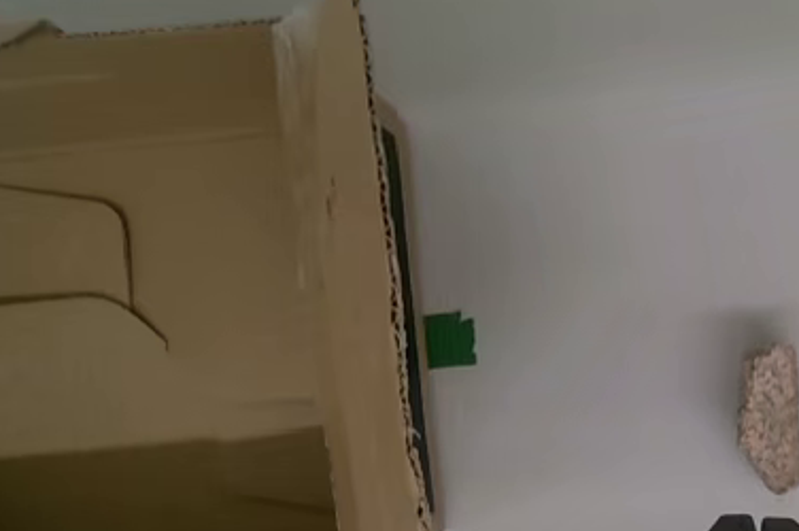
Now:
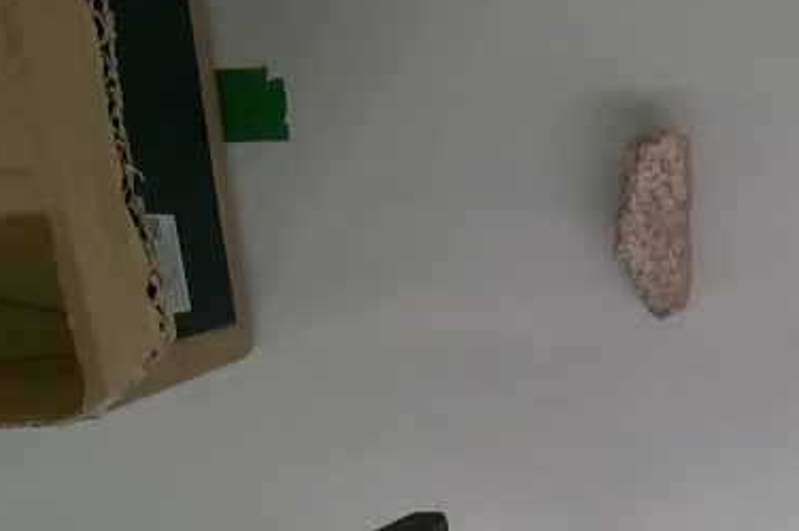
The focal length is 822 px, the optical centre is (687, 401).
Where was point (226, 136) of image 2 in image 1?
[429, 365]
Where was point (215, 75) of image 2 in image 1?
[424, 320]
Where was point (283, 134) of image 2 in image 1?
[472, 360]
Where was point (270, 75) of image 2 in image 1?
[463, 316]
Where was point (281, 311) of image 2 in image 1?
[467, 499]
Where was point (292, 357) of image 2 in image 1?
out of view
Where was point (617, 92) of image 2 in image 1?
[734, 312]
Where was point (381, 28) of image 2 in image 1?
[548, 276]
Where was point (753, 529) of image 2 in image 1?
out of view
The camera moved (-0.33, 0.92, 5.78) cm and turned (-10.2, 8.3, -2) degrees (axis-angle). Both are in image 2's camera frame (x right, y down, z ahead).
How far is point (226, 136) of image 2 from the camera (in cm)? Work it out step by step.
Match in image 1: (429, 365)
Lens distortion: too large to triangulate
Estimated depth ≈ 30.1 cm
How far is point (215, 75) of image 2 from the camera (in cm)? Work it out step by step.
Match in image 1: (424, 320)
Lens distortion: too large to triangulate
Estimated depth ≈ 29.7 cm
